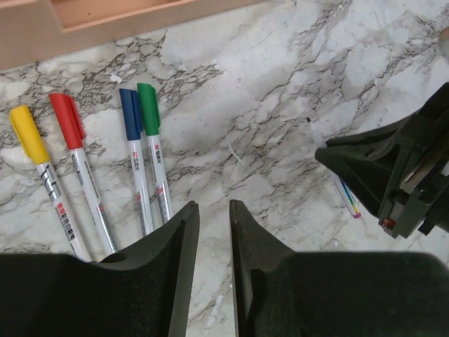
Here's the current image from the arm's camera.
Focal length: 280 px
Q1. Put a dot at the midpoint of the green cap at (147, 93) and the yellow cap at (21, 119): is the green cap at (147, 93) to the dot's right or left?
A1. right

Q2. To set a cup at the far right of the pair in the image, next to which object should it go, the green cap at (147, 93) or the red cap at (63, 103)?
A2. the green cap

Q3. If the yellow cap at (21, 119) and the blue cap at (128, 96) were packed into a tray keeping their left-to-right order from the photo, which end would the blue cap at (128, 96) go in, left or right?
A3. right

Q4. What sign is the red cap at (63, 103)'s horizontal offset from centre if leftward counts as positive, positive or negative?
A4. positive

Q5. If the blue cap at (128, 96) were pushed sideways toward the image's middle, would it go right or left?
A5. right

